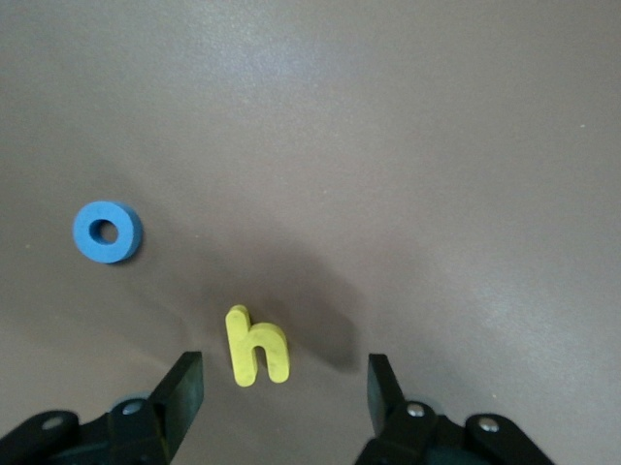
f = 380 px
* **lens-to-spot at (179, 218) distance:** 0.156 meters
* **sensor-to-spot at (43, 375) distance:** 0.163 meters
* **camera-to-spot at (372, 341) distance:** 0.163 meters
* **the spot at (454, 286) distance from viewpoint:** 0.161 meters
* **the spot at (454, 286) distance from the spot at (372, 341):** 0.043 meters
* **Euclidean distance the spot at (315, 121) to the spot at (395, 29):** 0.048 meters
* **the spot at (395, 29) depth value:** 0.148 meters
